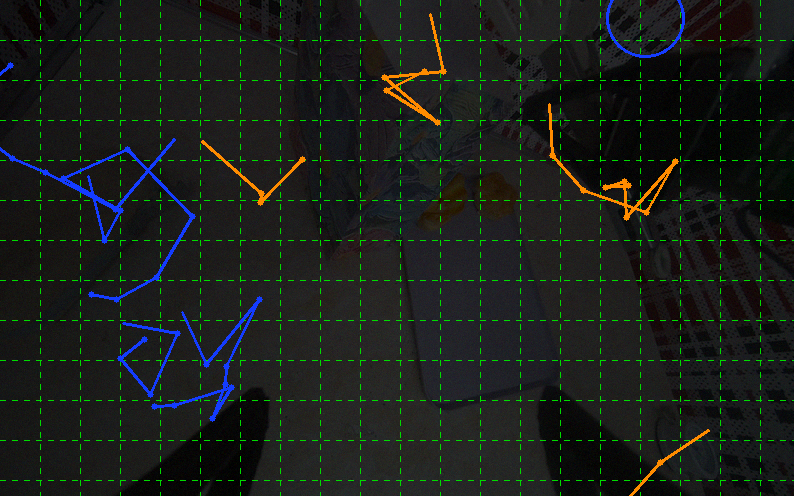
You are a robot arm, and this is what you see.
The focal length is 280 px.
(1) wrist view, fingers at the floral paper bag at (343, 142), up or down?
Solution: Up
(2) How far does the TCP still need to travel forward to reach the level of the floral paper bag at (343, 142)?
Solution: ~210 mm
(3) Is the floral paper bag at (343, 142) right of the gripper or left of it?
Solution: Left
